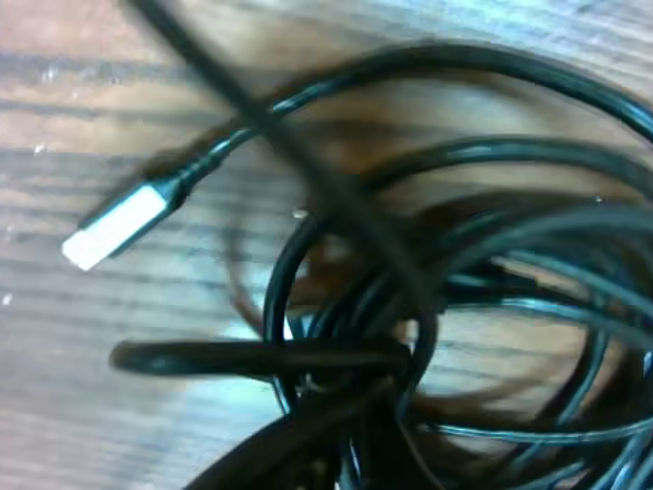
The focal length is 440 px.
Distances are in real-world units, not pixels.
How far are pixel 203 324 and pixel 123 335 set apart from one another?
24 millimetres

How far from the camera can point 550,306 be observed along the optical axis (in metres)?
0.103

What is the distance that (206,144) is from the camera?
0.341ft

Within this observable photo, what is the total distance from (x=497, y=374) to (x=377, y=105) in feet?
0.255

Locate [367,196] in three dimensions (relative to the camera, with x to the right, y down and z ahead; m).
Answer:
(0.010, -0.011, 0.103)

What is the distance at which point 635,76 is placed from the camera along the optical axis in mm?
88

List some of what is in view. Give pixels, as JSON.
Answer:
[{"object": "cables", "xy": [539, 272]}]

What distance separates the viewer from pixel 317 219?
0.105 meters

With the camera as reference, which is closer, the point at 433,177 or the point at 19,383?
the point at 433,177

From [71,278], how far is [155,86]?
5.7 cm

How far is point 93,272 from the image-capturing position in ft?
0.393

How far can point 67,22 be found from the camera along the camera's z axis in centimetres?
9.8

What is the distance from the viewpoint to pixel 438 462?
0.128 meters

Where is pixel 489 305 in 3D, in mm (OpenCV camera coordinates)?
(40, 15, 105)

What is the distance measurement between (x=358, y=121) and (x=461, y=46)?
0.027m

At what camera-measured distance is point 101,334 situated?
4.98 inches

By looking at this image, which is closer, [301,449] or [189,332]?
[301,449]
